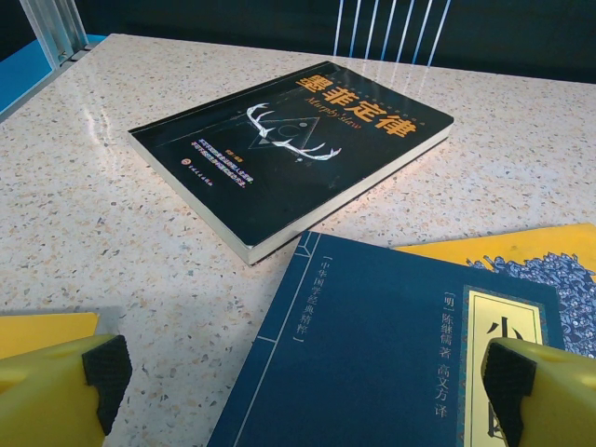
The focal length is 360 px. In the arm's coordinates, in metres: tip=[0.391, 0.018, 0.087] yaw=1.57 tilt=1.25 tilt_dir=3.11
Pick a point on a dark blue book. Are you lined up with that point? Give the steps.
Dark blue book: at (372, 363)
Going straight down, the gripper lands at: (290, 424)
Offset right in the image ≈ 0.033 m
Offset up in the image ≈ 0.023 m
Image right, in the arm's axes = (cos(yaw), sin(yaw)) = (cos(1.57), sin(1.57)) = (0.001, 1.000)
Image up, in the arm's axes = (-sin(yaw), cos(yaw)) = (-1.000, 0.001)
Move = offset right · image right + offset up · image up = 0.033 · (0.001, 1.000) + 0.023 · (-1.000, 0.001) = (-0.023, 0.033) m
New position = tip + move = (0.391, 0.018) + (-0.023, 0.033) = (0.368, 0.051) m
Distance to move = √((-0.023)² + 0.033²) = 0.040 m
Lined up (within 0.02 m)? 0.040 ≥ 0.02, so no
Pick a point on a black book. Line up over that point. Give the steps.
Black book: at (293, 148)
Going straight down, the gripper lands at: (290, 424)
Offset right in the image ≈ -0.002 m
Offset up in the image ≈ 0.177 m
Image right, in the arm's axes = (cos(yaw), sin(yaw)) = (cos(1.57), sin(1.57)) = (0.001, 1.000)
Image up, in the arm's axes = (-sin(yaw), cos(yaw)) = (-1.000, 0.001)
Move = offset right · image right + offset up · image up = -0.002 · (0.001, 1.000) + 0.177 · (-1.000, 0.001) = (-0.177, -0.002) m
New position = tip + move = (0.391, 0.018) + (-0.177, -0.002) = (0.214, 0.016) m
Distance to move = √((-0.177)² + (-0.002)²) = 0.177 m
Already lined up (within 0.02 m)? 0.177 ≥ 0.02, so no
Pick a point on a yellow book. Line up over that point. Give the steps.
Yellow book: at (521, 256)
Going straight down, the gripper lands at: (290, 424)
Offset right in the image ≈ 0.128 m
Offset up in the image ≈ 0.088 m
Image right, in the arm's axes = (cos(yaw), sin(yaw)) = (cos(1.57), sin(1.57)) = (0.001, 1.000)
Image up, in the arm's axes = (-sin(yaw), cos(yaw)) = (-1.000, 0.001)
Move = offset right · image right + offset up · image up = 0.128 · (0.001, 1.000) + 0.088 · (-1.000, 0.001) = (-0.088, 0.128) m
New position = tip + move = (0.391, 0.018) + (-0.088, 0.128) = (0.303, 0.146) m
Distance to move = √((-0.088)² + 0.128²) = 0.155 m
Already lined up (within 0.02 m)? 0.155 ≥ 0.02, so no
